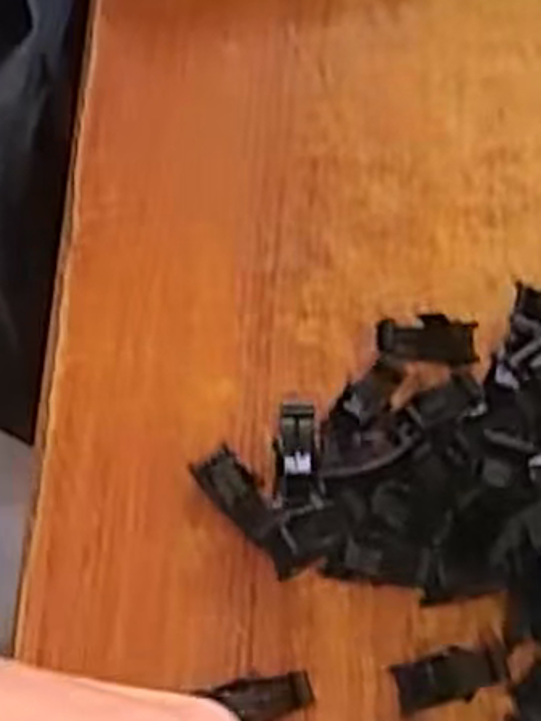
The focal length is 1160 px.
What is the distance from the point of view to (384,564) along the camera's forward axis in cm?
27.7

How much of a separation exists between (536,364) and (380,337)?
4.0 cm

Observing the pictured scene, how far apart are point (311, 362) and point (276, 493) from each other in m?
0.039

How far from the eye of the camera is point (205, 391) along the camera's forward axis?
0.977 feet

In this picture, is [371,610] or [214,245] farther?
[214,245]

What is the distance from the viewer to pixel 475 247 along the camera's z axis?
0.318m

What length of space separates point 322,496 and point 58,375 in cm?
7.5

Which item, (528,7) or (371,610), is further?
(528,7)

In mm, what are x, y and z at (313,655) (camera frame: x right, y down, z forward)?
(10, 71, 276)

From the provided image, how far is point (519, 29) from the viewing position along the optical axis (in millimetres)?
345

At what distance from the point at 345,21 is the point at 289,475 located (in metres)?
0.143

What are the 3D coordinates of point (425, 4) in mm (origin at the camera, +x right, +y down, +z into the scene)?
(46, -105, 349)

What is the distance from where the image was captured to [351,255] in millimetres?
316

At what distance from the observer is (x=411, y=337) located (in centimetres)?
30.2

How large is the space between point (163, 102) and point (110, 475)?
0.111 m

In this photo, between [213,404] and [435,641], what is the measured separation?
0.080 m

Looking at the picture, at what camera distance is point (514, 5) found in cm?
34.9

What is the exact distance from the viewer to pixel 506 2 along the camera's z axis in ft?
1.144

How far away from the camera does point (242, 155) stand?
1.064 feet

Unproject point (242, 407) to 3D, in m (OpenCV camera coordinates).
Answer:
(-0.007, 0.012, 0.296)

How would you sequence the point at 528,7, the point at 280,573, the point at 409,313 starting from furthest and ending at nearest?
the point at 528,7 → the point at 409,313 → the point at 280,573

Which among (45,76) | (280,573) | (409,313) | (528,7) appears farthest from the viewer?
(45,76)

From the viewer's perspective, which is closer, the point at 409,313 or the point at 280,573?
the point at 280,573
